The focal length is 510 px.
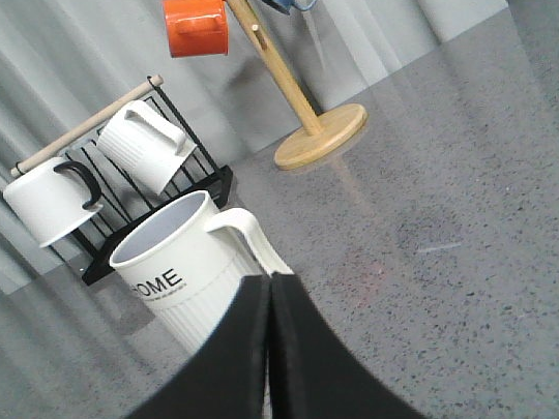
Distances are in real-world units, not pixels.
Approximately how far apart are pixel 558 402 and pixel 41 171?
0.611 m

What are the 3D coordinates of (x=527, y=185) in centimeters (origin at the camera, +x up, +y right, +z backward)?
(1.6, 15.9, -33.4)

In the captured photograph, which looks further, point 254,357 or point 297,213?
point 297,213

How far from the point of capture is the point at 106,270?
2.214 ft

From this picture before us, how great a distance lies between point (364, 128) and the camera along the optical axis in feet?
1.954

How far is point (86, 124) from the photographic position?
0.679 metres

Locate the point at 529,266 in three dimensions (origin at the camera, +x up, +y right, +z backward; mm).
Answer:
(-29, 130, -273)

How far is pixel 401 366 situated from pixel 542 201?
0.136 metres

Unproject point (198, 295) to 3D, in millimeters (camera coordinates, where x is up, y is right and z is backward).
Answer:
(-56, -53, -333)

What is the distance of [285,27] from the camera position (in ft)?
2.309

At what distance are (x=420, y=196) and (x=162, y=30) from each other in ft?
1.620

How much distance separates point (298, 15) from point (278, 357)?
0.677 m

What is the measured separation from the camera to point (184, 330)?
0.346 metres

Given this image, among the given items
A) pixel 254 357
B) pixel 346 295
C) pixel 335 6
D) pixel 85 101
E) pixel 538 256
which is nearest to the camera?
pixel 254 357

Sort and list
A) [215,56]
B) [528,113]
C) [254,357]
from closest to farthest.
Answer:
[254,357], [528,113], [215,56]

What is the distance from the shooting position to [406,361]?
0.265m

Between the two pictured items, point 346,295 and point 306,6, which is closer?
point 346,295

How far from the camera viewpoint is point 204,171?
77.0 centimetres

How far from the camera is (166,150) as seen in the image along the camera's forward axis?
626 mm

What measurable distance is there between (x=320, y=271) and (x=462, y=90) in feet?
0.902

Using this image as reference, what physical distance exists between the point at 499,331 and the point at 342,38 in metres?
0.542

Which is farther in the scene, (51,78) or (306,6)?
(51,78)

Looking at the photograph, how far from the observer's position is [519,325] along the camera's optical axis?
245 mm
